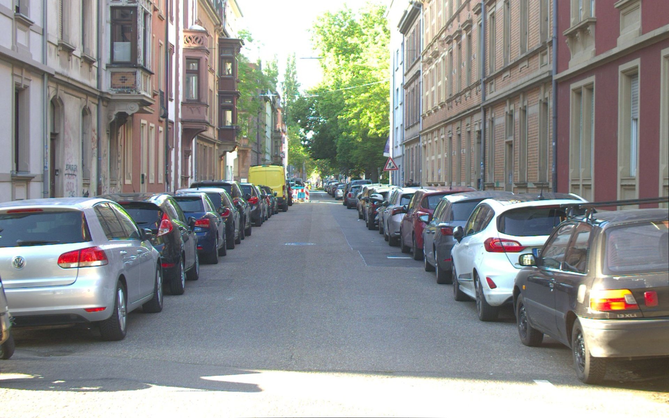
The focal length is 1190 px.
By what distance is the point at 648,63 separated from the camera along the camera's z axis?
21418mm

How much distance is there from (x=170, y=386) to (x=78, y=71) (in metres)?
21.9

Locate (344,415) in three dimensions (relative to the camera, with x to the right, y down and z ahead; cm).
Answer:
(8, 143, 813)

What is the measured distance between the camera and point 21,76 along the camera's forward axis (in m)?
24.4

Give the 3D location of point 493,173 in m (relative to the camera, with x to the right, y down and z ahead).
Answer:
(5.51, -1.07, 40.69)

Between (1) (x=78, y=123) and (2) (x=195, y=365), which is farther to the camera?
(1) (x=78, y=123)

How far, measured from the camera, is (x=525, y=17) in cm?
3487

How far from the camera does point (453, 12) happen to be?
2149 inches

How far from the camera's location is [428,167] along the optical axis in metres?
67.0

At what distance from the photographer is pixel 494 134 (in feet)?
133

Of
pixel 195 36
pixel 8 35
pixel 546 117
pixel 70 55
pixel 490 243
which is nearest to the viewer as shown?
pixel 490 243

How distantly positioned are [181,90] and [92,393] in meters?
43.8

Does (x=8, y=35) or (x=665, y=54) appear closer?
(x=665, y=54)

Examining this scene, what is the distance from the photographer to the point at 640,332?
29.8ft

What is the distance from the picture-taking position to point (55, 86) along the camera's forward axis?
27.4 m

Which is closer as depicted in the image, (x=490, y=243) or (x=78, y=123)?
(x=490, y=243)

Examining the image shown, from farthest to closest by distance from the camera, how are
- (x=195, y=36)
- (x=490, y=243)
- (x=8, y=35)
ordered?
1. (x=195, y=36)
2. (x=8, y=35)
3. (x=490, y=243)

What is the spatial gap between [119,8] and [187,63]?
1806 centimetres

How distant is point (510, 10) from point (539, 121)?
6.67 m

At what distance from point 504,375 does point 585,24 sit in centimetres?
1802

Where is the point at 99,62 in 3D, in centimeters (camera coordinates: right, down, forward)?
(-643, -391, 3294)

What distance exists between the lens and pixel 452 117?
2156 inches

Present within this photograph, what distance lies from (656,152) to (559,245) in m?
10.4
